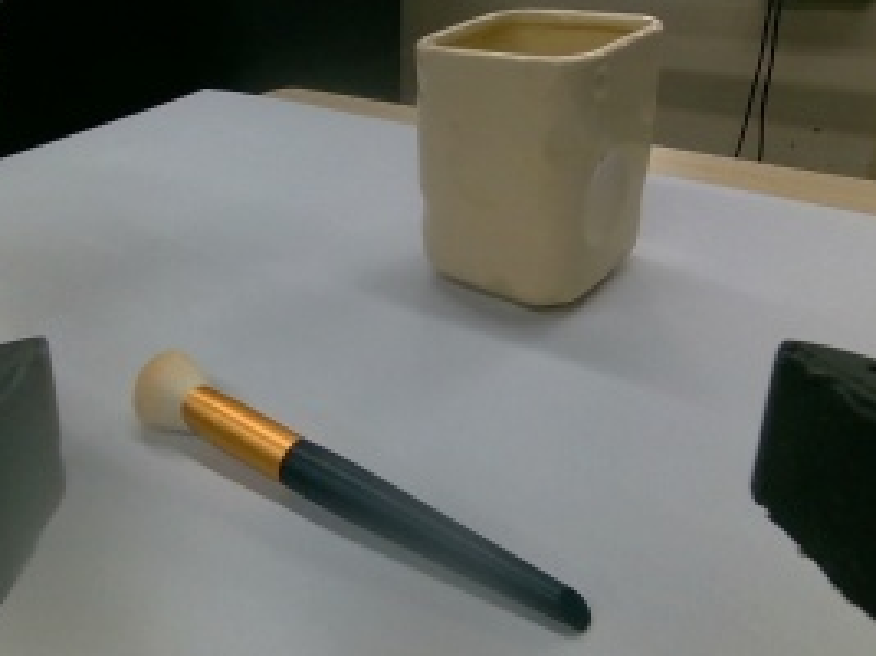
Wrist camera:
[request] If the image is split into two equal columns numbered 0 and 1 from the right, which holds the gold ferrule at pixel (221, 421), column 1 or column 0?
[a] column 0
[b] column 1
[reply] b
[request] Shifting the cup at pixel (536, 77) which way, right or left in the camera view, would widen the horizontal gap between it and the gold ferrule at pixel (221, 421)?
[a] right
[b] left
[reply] a
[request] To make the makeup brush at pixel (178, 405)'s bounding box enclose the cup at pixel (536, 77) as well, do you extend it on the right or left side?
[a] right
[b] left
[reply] a
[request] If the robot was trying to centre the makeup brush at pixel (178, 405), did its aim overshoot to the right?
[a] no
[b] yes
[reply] b
